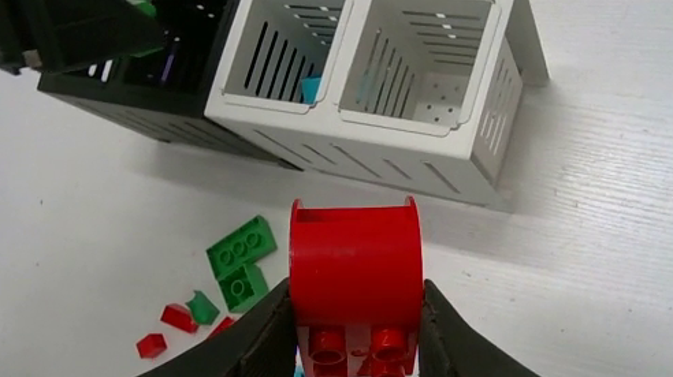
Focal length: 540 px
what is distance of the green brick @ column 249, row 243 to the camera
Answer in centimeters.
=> Close to 47.4 centimeters.
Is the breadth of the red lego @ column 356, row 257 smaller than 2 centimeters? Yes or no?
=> no
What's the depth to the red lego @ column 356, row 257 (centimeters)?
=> Estimated at 12.9 centimeters.
